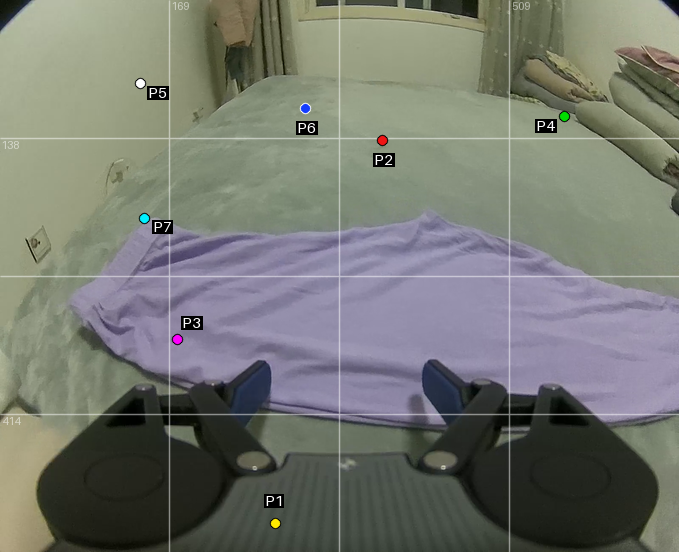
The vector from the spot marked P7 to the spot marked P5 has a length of 1.407 m.
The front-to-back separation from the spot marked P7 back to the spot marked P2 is 0.178 m.
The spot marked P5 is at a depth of 1.017 m.
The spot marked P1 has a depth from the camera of 0.042 m.
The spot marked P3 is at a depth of 0.176 m.
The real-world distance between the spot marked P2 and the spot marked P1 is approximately 0.518 m.
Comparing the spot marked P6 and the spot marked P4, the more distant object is the spot marked P4.
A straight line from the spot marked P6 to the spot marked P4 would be 1.211 m long.
